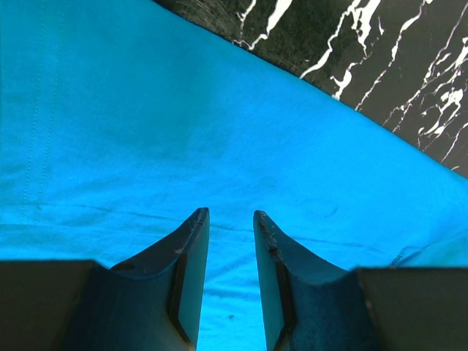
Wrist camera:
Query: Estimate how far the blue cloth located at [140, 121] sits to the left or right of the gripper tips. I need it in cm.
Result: left by 5.1
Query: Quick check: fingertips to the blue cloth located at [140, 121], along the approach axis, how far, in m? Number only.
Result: 0.046
